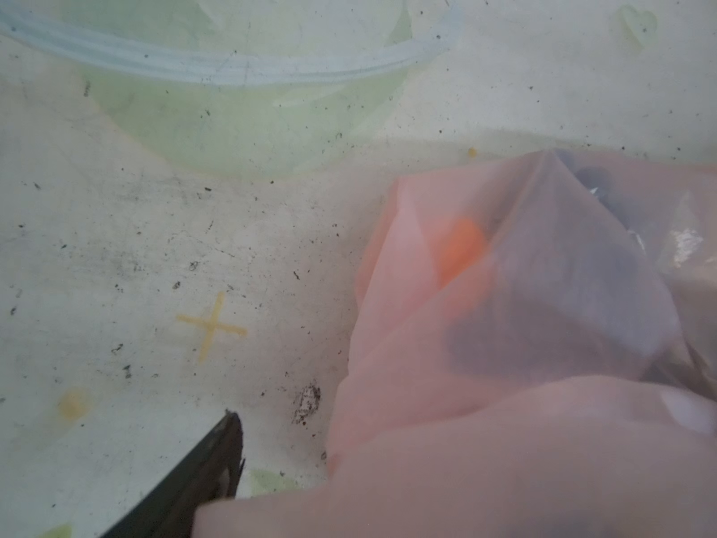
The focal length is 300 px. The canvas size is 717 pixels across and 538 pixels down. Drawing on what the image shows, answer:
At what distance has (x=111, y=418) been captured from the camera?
14.1 cm

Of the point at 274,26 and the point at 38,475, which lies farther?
the point at 274,26

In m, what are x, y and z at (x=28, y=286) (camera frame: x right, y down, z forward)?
(-0.153, 0.008, 0.142)

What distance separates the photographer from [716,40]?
0.815 ft

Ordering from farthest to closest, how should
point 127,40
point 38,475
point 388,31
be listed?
point 388,31
point 127,40
point 38,475

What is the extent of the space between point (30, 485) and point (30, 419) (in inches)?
0.99

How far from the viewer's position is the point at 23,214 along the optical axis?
0.145 metres

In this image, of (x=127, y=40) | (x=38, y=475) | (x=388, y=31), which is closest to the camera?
(x=38, y=475)

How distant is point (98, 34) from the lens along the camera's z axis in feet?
0.533

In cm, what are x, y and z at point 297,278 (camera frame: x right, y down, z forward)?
(-3.3, 0.4, 16.2)

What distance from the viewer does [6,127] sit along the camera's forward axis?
0.489 ft

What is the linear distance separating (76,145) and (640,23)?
401 mm

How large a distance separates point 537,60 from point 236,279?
24.7 cm

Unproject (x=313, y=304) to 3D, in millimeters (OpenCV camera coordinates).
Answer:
(-24, 17, 162)

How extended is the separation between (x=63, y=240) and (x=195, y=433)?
10.7cm

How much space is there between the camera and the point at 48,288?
0.143m

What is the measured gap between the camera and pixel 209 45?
172 millimetres

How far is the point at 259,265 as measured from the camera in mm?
160

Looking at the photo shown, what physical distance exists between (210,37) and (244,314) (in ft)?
0.494

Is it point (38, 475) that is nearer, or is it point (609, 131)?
point (38, 475)

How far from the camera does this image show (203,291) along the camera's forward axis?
0.504ft

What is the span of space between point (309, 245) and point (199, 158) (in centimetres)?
7.3
